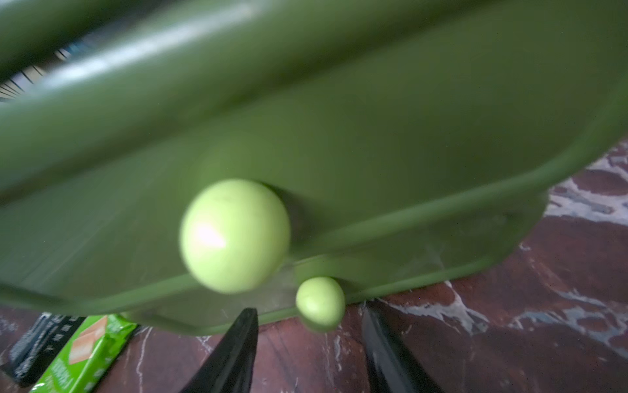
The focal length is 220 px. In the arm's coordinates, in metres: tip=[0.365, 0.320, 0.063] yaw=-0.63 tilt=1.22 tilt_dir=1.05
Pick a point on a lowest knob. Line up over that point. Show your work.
Lowest knob: at (321, 299)
Spot straight below the gripper: (310, 319)
Error right in the picture ≈ 0.008 m
Error up in the picture ≈ 0.004 m
Picture right, in the arm's axes = (cos(yaw), sin(yaw)) = (cos(-0.63), sin(-0.63)) = (0.808, -0.589)
Picture up, in the arm's axes = (-sin(yaw), cos(yaw)) = (0.589, 0.808)
Move = error right × picture right + error up × picture up = 0.008 × (0.808, -0.589) + 0.004 × (0.589, 0.808) = (0.009, -0.001) m
Target = tip + move = (0.365, 0.320) + (0.009, -0.001) = (0.374, 0.319) m
Length of the move = √(0.009² + (-0.001)²) = 0.009 m
Lined up already (within 0.02 m)? 0.009 < 0.02, so yes
